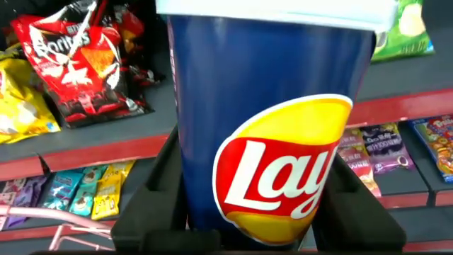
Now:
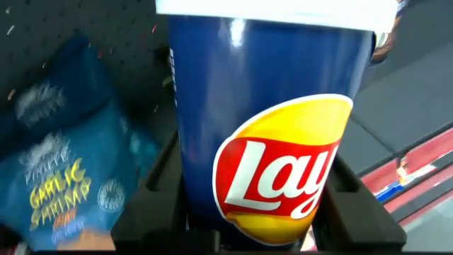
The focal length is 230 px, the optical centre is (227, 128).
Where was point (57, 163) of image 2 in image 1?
out of view
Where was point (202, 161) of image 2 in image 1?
on the gripper
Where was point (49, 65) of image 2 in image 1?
out of view
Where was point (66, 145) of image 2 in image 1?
out of view
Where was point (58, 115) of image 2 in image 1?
out of view
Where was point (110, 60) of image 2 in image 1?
out of view
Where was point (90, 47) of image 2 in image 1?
out of view
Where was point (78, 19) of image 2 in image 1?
out of view
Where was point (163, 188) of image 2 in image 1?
on the gripper
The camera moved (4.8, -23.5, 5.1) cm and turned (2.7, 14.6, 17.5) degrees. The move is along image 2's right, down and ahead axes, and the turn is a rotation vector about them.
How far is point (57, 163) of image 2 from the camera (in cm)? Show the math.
In image 1: out of view, so can't triangulate
Depth by eye ≈ 28.0 cm
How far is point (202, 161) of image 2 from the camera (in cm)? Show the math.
In image 1: it moves with the camera, so can't triangulate
Depth by eye ≈ 6.3 cm
